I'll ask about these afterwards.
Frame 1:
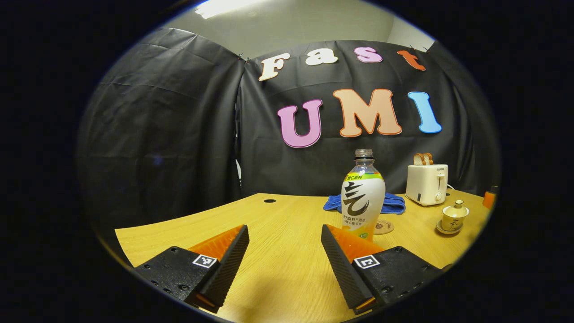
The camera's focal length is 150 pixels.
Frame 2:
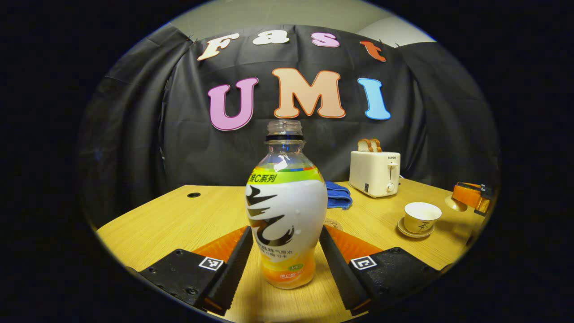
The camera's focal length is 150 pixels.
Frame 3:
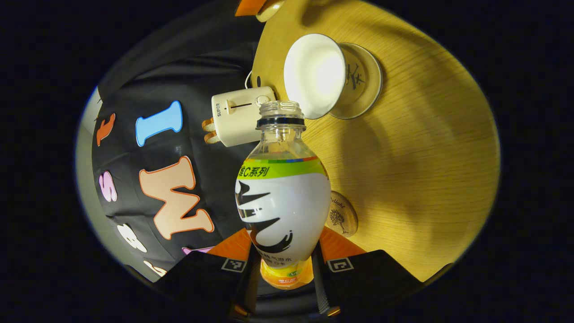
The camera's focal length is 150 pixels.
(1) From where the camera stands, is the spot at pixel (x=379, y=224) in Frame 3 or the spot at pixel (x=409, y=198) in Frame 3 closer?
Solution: the spot at pixel (x=409, y=198) in Frame 3
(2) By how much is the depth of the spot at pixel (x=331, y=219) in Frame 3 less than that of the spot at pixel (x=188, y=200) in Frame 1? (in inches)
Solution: 14.3 inches
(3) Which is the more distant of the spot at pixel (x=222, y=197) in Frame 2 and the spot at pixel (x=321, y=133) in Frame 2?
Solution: the spot at pixel (x=321, y=133) in Frame 2
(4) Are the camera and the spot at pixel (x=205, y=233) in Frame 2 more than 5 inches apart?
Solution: yep
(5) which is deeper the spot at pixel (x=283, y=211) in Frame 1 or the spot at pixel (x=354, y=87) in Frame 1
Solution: the spot at pixel (x=354, y=87) in Frame 1
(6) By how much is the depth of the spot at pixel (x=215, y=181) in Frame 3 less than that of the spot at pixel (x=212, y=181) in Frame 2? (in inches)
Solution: 5.4 inches
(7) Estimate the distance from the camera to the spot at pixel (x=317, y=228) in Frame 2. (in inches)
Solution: 4.0 inches
